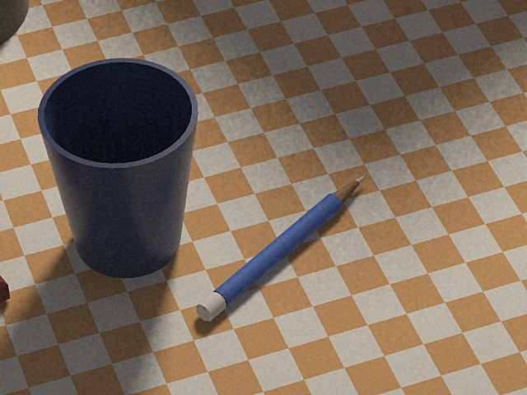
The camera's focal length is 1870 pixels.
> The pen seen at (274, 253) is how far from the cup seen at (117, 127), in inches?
Approx. 4.0 inches.
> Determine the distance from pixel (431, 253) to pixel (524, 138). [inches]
Approx. 3.9 inches.
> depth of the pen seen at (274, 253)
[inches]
Approx. 36.7 inches.
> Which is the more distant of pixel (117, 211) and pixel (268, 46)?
Pixel (268, 46).
